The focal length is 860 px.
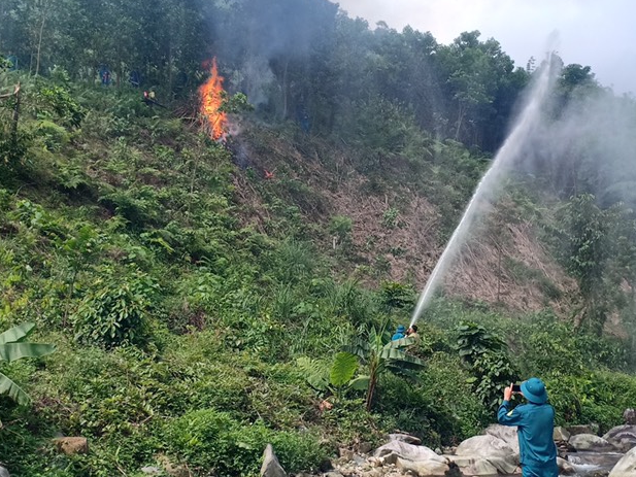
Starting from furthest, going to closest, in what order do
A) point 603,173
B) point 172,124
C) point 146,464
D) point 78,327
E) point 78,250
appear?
point 603,173 → point 172,124 → point 78,250 → point 78,327 → point 146,464

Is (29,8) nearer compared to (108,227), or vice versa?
(108,227)

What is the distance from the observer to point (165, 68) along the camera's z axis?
37604mm

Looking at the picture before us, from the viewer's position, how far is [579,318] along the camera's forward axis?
107 feet

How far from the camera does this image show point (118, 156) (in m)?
29.4

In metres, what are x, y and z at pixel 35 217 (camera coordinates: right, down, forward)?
(-6.42, -0.46, 20.64)

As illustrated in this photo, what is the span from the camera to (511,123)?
5672 centimetres

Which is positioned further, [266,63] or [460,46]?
[460,46]

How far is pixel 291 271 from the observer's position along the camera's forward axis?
2648 cm

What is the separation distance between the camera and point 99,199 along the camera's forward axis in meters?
24.8

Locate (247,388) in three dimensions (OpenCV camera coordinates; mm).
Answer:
(-1272, 2780, 16064)

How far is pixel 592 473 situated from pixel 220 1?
98.3ft

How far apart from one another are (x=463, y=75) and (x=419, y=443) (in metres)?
39.2

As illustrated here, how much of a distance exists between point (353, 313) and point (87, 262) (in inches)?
276

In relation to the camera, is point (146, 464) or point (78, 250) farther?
point (78, 250)

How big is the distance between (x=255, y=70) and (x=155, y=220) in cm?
1747

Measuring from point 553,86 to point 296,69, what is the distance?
70.1 ft

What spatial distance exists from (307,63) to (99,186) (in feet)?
61.5

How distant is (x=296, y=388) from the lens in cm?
1670

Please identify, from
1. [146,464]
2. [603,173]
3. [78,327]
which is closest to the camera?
[146,464]

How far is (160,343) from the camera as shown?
17198 mm

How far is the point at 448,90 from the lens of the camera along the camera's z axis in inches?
2106

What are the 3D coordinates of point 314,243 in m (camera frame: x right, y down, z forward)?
(-0.08, 0.20, 33.52)
